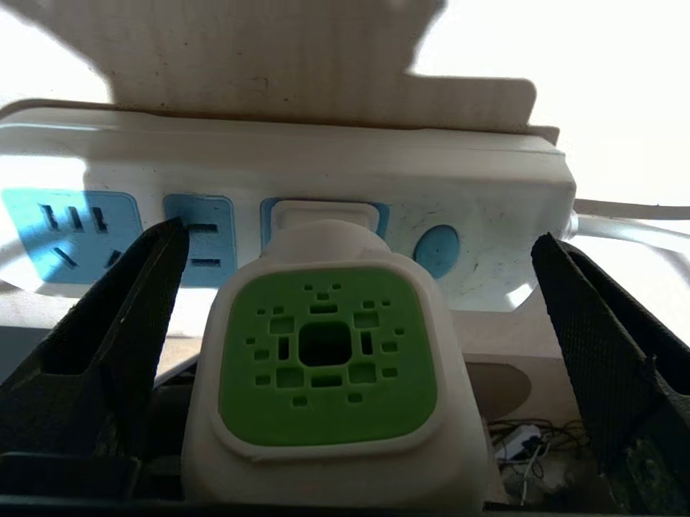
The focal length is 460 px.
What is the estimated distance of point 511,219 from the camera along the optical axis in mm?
131

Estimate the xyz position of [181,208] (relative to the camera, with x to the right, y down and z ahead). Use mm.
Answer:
(-47, -14, 131)

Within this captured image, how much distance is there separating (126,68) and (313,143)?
57 mm

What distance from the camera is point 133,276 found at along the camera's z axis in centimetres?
10.2

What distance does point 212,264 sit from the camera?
0.14 m

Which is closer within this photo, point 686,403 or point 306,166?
point 686,403

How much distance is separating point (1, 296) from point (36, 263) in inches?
2.58

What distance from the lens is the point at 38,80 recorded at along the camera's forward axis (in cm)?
12.9

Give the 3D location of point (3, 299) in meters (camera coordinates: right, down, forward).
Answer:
(-0.146, 0.018, 0.190)

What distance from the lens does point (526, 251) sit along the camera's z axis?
13.8cm

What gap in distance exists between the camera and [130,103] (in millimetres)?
134

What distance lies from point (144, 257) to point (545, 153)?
113 millimetres

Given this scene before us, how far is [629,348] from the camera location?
88 millimetres

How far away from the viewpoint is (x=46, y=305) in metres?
0.19

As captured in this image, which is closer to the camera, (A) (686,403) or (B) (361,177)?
(A) (686,403)

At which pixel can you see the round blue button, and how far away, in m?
(436, 251), 0.137 m

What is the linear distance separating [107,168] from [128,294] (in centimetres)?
4.5

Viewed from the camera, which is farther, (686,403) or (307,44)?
(307,44)
